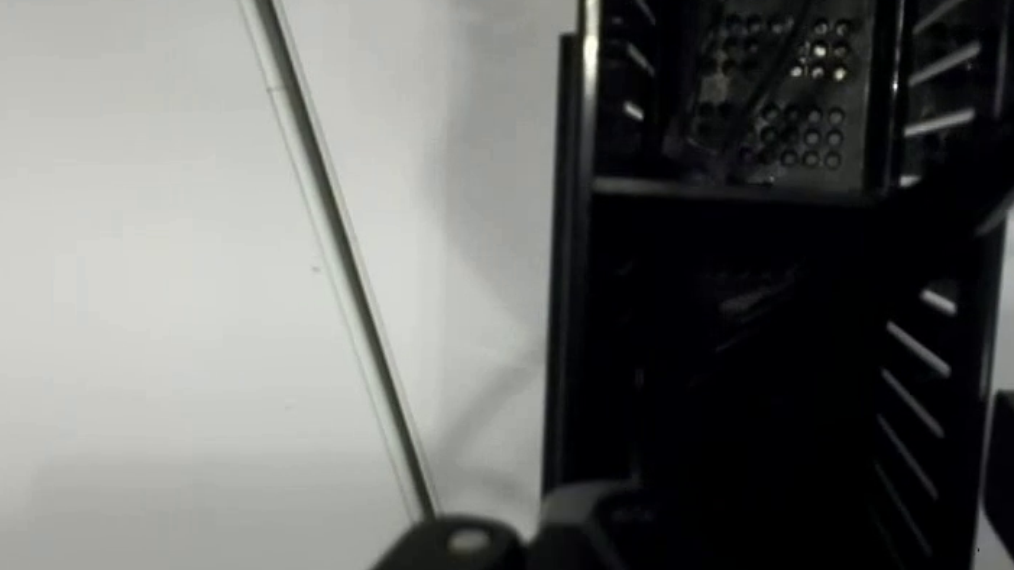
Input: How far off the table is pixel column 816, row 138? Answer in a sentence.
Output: It's 1.7cm up.
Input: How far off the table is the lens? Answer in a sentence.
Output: It's 26.0cm up.
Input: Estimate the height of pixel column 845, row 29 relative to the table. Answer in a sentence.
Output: Its height is 1.7cm.
